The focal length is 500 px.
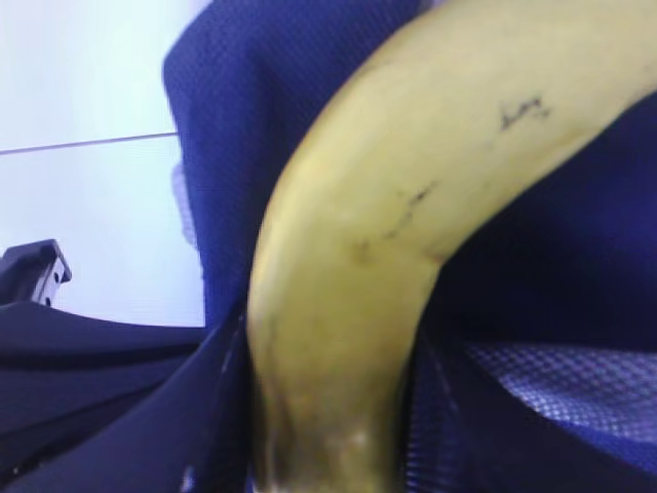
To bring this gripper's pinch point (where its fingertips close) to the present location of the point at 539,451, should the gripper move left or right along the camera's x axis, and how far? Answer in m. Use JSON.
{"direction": "right", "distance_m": 0.027}

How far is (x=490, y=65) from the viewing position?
72mm

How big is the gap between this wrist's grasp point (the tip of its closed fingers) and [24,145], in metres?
0.555

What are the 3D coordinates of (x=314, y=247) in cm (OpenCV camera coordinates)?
(-0.3, 0.3, 8.0)

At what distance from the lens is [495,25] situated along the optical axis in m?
0.072

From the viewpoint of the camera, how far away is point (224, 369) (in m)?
0.086

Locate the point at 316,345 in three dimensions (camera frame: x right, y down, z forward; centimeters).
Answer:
(-0.2, 2.0, 8.5)

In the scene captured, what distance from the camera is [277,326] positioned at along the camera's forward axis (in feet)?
0.282

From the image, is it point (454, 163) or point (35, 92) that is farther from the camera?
point (35, 92)

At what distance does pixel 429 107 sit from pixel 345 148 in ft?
0.045

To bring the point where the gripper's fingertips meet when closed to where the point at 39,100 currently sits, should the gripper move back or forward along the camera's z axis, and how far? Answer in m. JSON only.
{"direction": "forward", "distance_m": 0.417}

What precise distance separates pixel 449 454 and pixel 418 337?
0.026m

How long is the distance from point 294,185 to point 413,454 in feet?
0.195

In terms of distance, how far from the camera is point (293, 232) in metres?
0.081

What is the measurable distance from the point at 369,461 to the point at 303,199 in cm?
5.0

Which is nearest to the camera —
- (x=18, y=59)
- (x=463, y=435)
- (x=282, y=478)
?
(x=463, y=435)

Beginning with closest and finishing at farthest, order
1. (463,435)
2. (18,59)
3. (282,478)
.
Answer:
(463,435), (282,478), (18,59)

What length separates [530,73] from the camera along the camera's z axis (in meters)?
0.072

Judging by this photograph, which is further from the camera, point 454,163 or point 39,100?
point 39,100

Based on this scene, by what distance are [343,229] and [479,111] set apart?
0.087 feet

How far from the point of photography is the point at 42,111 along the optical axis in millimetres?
544

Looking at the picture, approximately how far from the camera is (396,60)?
0.246ft

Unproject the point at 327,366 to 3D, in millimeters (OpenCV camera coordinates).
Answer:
(0, 24, 86)

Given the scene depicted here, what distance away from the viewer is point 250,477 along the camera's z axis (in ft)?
0.338

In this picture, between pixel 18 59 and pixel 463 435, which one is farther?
pixel 18 59

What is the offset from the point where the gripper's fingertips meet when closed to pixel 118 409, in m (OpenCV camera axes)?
(-0.053, 0.021, 0.009)
